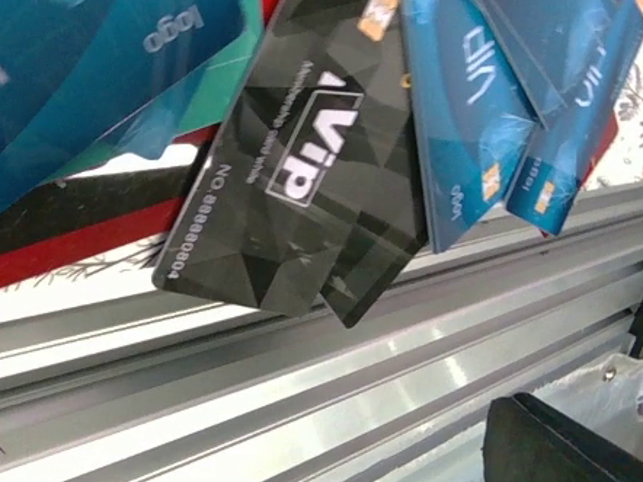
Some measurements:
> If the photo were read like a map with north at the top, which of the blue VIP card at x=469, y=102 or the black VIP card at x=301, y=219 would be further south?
the black VIP card
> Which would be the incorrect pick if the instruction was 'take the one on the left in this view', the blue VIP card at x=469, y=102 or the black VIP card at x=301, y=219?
the blue VIP card
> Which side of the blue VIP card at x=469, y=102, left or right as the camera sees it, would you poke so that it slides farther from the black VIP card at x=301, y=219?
left
